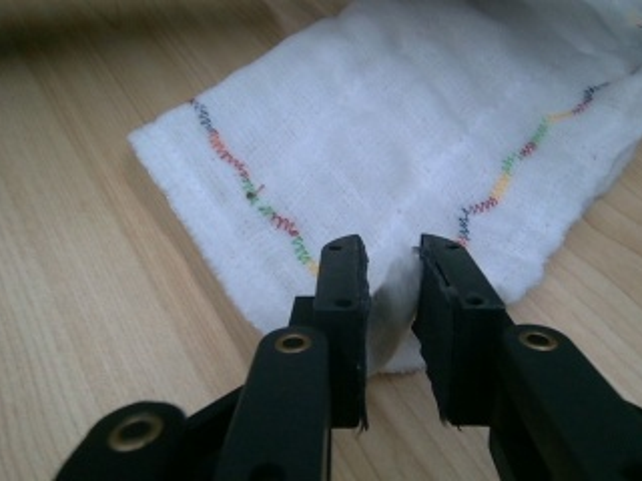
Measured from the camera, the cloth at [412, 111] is 17.2 cm away.
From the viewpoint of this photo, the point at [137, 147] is 16.5 cm away.
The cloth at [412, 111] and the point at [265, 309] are 9.7 cm apart.
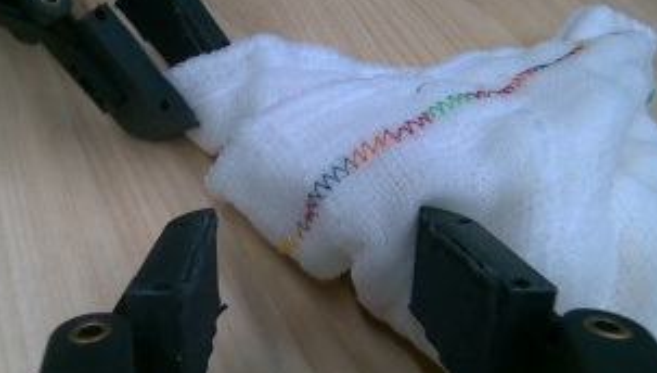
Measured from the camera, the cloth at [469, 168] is 10.0 cm away.
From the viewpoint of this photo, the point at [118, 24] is 11.9 cm away.
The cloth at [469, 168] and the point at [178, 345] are 6.6 cm apart.
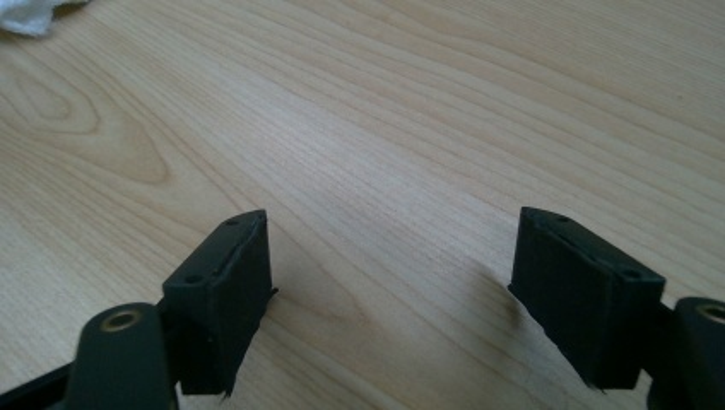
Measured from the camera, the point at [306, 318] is 10.3 cm away.
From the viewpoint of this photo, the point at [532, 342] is 10.2 cm away.
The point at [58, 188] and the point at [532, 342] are 15.4 cm apart.
